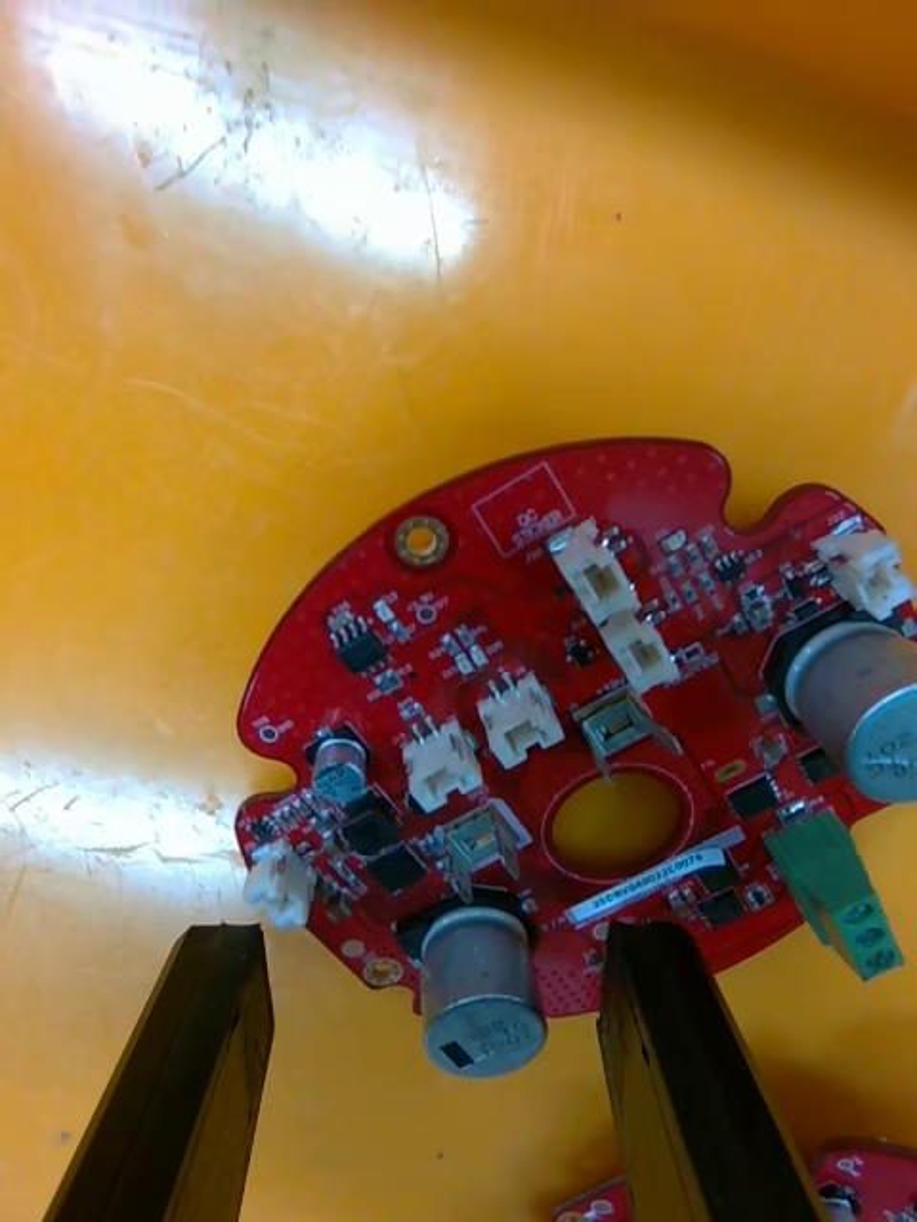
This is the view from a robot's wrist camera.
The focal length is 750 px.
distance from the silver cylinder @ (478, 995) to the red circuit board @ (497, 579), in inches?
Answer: 2.1
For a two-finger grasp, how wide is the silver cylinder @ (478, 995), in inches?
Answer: 0.6
